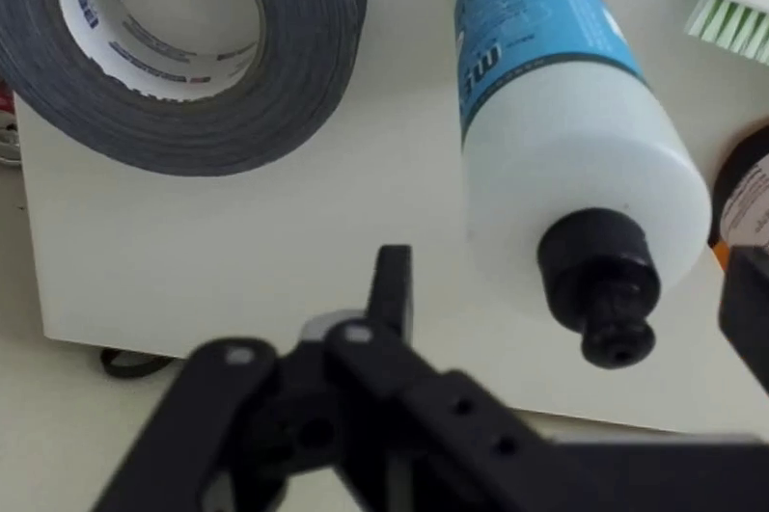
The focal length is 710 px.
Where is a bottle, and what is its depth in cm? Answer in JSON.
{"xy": [589, 206], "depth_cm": 16.8}
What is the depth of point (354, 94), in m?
0.345
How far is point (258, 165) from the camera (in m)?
0.315
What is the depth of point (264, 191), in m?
0.378
